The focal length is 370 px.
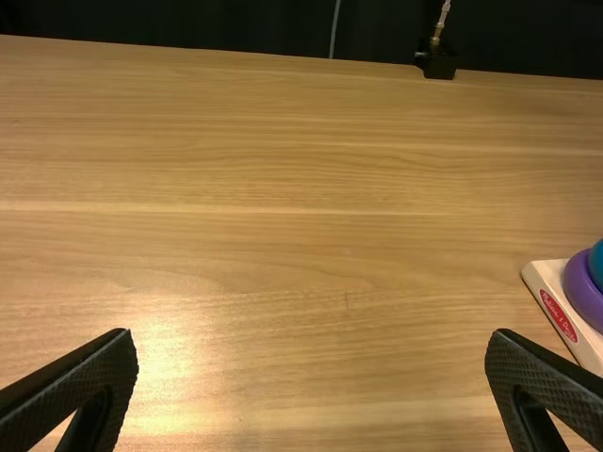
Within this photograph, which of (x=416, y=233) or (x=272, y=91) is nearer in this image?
(x=416, y=233)

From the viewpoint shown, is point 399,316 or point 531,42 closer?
point 399,316

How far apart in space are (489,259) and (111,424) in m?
0.290

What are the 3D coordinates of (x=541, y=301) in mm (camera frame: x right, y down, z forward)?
(169, 56, 261)

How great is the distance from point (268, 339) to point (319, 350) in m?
0.032

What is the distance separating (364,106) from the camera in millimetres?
462

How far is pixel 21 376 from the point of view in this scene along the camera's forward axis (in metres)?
0.196

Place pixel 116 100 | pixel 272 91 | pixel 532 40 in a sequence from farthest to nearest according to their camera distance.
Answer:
pixel 532 40 > pixel 272 91 > pixel 116 100

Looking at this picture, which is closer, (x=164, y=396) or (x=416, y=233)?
(x=164, y=396)

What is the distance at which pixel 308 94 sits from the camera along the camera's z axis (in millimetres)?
473

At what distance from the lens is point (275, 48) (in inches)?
22.13

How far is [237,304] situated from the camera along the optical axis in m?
0.241

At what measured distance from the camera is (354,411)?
0.655 ft

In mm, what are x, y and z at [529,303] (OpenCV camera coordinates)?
(163, 58, 265)

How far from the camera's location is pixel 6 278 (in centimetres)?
23.7

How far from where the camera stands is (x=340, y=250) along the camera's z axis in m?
0.284

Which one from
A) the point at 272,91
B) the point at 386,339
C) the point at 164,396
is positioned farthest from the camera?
the point at 272,91

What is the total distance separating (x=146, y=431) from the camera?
183 millimetres

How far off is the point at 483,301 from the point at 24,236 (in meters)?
0.333

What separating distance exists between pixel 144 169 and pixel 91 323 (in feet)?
0.514

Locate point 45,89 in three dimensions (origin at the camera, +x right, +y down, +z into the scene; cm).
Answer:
(-29.4, -15.3, 41.4)

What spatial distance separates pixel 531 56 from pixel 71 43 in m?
0.710

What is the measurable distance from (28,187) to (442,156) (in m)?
0.390
